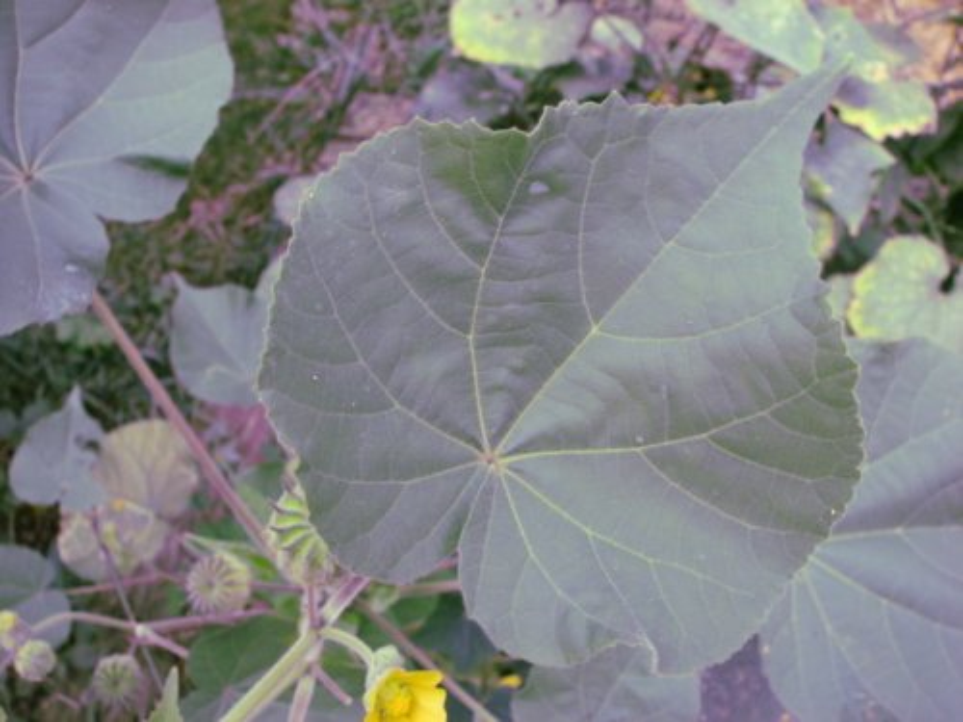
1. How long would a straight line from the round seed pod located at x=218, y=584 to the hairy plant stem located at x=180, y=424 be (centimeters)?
The hairy plant stem located at x=180, y=424 lies at a distance from the round seed pod located at x=218, y=584 of about 4.4 cm.
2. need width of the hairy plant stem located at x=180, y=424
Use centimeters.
The real width of the hairy plant stem located at x=180, y=424 is roughly 0.3 cm.
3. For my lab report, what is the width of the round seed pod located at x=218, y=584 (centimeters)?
Width-wise, the round seed pod located at x=218, y=584 comes in at 1.8 cm.
